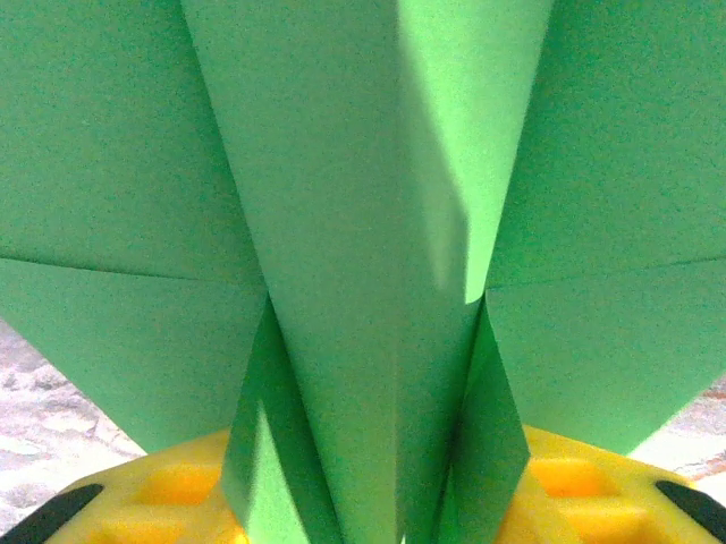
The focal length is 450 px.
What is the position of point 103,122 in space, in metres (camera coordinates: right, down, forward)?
(-0.044, -0.025, 0.074)

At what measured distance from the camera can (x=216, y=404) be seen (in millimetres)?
83

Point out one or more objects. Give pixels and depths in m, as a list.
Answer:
- bright green paper plane [363, 227]: 0.060 m

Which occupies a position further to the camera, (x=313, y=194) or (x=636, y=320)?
(x=636, y=320)

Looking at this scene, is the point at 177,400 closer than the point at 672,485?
No

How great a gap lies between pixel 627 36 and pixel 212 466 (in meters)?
0.091

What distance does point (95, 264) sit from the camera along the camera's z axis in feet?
0.280

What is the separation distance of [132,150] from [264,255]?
0.031 m

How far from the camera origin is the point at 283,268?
0.229ft

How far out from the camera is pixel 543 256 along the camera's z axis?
0.267ft

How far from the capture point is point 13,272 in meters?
0.086

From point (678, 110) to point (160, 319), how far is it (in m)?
0.096

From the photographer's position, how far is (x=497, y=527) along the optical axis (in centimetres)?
7.1

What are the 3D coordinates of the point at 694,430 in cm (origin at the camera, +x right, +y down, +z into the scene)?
(7.1, 3.4, 9.6)

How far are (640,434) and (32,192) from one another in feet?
0.382

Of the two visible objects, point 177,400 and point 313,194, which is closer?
point 313,194

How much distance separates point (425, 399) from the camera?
0.078 meters

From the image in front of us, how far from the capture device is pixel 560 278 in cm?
8.4
